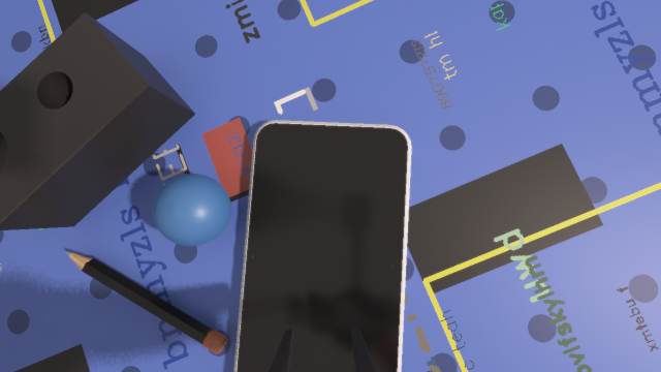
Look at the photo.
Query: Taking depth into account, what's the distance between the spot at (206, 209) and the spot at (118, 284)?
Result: approx. 3 in
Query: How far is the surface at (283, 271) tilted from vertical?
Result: approx. 90°
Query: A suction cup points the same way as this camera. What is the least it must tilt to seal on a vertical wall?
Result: approx. 84°
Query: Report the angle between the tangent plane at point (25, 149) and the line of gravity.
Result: approx. 90°
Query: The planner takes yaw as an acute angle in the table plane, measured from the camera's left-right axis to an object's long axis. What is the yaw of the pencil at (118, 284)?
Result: approx. 28°
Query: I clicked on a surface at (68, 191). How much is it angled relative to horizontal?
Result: approx. 90°
